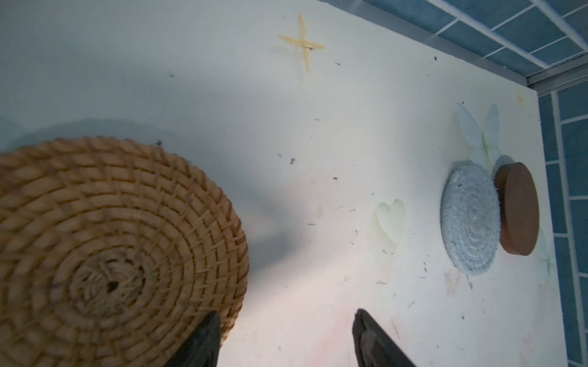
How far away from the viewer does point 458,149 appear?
22.2 centimetres

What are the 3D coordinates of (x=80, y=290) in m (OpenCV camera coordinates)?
(-0.075, 0.031, 0.075)

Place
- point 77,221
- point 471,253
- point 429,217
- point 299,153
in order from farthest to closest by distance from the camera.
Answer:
point 471,253
point 429,217
point 299,153
point 77,221

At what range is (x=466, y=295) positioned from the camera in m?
0.216

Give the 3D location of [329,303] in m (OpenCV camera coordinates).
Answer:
(0.027, 0.064, 0.134)

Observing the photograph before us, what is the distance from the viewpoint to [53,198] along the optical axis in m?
0.071

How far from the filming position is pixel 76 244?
2.93 inches

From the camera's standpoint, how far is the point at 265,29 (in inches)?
4.85

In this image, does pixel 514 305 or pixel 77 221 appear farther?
pixel 514 305

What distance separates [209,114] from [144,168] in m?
0.040

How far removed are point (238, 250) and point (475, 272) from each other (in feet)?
0.850

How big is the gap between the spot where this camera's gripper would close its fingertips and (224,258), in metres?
0.038

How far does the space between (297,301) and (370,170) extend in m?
0.102

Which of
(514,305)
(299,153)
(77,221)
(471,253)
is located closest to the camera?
(77,221)

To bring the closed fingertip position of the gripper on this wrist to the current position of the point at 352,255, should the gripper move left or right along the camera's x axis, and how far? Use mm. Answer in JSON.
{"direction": "right", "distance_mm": 47}

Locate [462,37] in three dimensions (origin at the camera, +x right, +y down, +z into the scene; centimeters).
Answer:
(22.8, -19.6, 26.9)

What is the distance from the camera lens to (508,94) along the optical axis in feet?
0.964

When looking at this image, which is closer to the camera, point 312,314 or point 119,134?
point 119,134

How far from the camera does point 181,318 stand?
3.51 inches

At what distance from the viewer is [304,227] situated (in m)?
0.128

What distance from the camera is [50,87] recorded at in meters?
0.080

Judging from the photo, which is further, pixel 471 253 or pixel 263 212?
pixel 471 253

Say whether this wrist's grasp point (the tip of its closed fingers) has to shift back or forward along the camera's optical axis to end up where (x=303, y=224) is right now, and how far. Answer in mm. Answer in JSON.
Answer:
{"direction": "forward", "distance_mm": 34}

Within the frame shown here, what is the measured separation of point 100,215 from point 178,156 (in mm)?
37

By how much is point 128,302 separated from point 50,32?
10.3 centimetres

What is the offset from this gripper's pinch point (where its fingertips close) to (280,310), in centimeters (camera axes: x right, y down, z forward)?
(-0.3, 0.9, 2.4)

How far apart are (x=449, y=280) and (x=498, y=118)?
0.224 m
